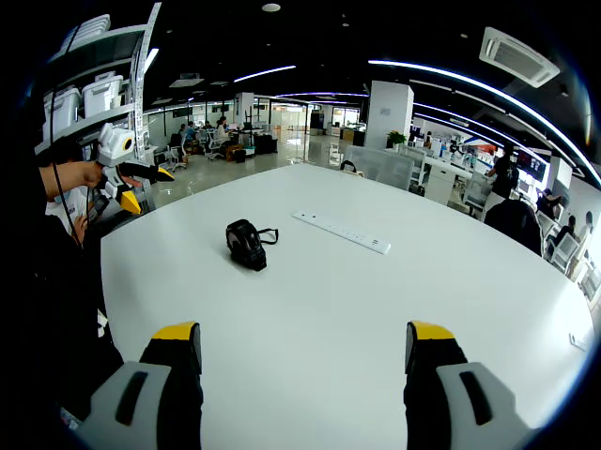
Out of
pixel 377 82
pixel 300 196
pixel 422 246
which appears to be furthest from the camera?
pixel 377 82

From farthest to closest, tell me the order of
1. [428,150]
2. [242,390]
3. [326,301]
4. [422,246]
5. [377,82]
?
1. [377,82]
2. [428,150]
3. [422,246]
4. [326,301]
5. [242,390]

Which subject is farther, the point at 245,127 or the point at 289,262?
the point at 245,127

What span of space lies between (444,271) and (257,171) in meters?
3.611

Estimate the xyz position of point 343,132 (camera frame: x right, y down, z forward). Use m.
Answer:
(1.118, -2.830, 5.138)

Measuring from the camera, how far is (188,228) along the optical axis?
1.699ft

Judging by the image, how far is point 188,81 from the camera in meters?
3.425

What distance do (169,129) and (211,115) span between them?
4.775ft

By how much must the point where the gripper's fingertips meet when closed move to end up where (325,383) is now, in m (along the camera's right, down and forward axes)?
(0.024, 0.145, 0.083)

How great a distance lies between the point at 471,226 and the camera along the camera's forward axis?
2.124ft

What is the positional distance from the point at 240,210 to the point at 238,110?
6084 millimetres

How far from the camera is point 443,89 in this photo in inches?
120.60

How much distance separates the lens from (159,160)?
368.2 cm

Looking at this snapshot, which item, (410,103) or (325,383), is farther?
(410,103)

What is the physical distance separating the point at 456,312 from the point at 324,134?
5.872 m

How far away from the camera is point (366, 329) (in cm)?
28.6

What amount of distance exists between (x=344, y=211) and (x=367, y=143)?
499.1cm

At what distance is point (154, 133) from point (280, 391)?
22.102ft

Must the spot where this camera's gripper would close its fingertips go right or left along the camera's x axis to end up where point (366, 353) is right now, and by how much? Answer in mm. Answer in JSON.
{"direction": "right", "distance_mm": 90}

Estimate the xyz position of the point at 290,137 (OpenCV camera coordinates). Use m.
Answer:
(-0.393, -2.694, 5.253)

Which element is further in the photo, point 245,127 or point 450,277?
point 245,127

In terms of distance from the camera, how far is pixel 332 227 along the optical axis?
55.9 cm

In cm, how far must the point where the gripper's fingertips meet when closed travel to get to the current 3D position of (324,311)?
21.1

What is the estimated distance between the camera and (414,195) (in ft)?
2.881

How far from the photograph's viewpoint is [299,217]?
1.951 ft

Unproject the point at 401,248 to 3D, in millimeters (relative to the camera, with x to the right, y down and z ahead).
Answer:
(259, 48, 484)

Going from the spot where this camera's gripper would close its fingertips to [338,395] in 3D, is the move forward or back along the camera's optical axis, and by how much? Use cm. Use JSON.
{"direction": "forward", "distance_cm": 6.7}
